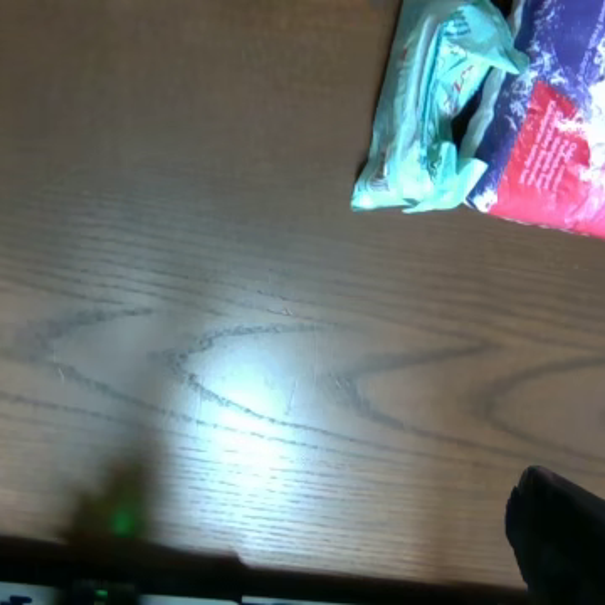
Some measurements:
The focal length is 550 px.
Q: I need to point straight at the green packet. How much left/right, how much up/down? [inches] Reply in plain English.
A: The gripper is lined up with the green packet once it moves 3.7 in right and 2.8 in up.
Q: What's the along-axis gap between the gripper tips and the green packet? [inches] Reply in plain English.
A: The forward offset of the green packet from the gripper's fingertips along the gripper's axis is 8.1 in.
